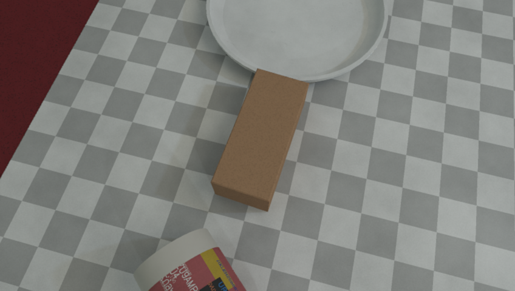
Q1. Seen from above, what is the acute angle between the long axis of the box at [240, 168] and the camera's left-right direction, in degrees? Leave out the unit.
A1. 71

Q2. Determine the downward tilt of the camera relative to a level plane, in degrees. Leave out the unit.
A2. 67

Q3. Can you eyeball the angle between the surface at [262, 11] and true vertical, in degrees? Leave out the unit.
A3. 90

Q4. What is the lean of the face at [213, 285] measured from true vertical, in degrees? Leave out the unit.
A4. 61

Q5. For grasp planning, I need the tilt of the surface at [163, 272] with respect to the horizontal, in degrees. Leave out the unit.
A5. 14

